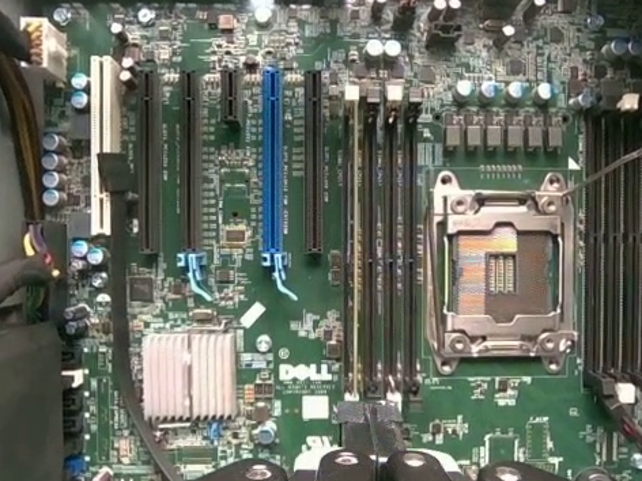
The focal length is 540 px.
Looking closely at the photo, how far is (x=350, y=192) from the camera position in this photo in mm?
266

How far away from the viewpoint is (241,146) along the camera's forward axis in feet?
0.90

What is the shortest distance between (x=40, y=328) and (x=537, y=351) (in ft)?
0.77

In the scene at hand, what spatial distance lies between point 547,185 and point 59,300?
0.25 m

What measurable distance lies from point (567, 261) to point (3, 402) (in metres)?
0.26

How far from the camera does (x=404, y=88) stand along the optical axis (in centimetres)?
27.4

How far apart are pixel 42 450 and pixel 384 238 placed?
0.597 ft

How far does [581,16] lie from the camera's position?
0.907 feet

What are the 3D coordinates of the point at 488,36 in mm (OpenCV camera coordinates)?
(86, -105, 275)

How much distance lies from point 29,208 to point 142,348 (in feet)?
0.29

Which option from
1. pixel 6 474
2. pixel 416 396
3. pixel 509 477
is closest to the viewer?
pixel 509 477

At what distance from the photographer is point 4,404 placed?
0.661ft

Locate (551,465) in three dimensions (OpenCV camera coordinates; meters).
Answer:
(0.120, 0.117, 0.272)

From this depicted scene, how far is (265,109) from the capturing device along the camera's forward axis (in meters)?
0.26

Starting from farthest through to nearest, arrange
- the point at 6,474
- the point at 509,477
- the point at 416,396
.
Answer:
the point at 416,396
the point at 6,474
the point at 509,477

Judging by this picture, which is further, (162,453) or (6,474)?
(162,453)

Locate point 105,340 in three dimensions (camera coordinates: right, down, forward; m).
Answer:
(-0.109, 0.051, 0.270)

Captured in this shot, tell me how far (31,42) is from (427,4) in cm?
18.8

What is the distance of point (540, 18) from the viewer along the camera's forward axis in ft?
0.91

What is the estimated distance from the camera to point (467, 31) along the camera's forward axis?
0.28 meters

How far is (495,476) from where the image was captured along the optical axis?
9.9 centimetres

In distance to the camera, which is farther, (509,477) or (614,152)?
(614,152)
